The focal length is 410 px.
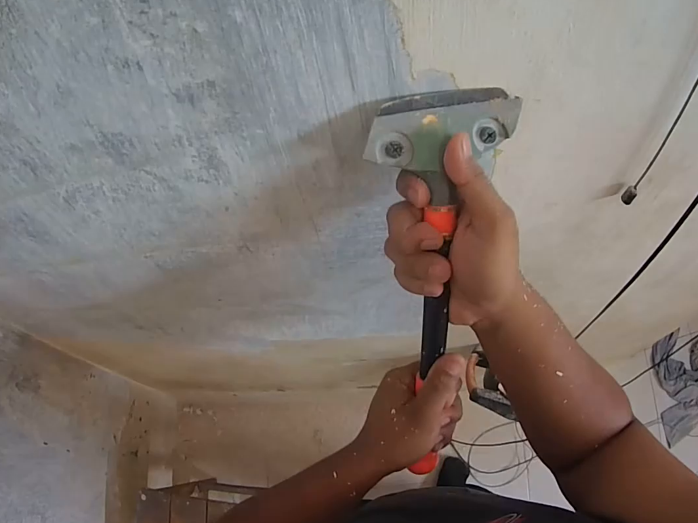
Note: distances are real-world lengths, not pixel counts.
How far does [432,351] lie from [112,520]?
1196 mm

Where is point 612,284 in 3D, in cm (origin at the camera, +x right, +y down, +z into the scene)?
(43.1, 4.2, 55.9)

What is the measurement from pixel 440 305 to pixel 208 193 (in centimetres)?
20.1

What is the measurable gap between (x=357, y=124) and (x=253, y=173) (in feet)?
0.296

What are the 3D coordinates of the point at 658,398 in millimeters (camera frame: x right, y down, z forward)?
(1341, 605, 1291)

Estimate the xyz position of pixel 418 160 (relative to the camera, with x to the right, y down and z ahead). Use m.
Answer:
(0.042, -0.060, 0.236)

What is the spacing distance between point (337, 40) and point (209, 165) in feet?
0.456

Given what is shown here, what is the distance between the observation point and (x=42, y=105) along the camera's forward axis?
202 mm

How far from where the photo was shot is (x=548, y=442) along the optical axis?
11.83 inches

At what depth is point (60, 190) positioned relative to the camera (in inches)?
11.27

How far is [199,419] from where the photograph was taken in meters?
1.338

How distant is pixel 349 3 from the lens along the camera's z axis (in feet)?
0.572

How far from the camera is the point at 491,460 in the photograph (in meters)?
1.263

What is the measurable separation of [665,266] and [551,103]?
56.3 centimetres

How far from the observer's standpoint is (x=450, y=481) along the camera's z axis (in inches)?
48.47

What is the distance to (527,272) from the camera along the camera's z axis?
50.1cm

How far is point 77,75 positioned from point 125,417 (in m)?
1.193

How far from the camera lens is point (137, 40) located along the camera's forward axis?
0.581 feet
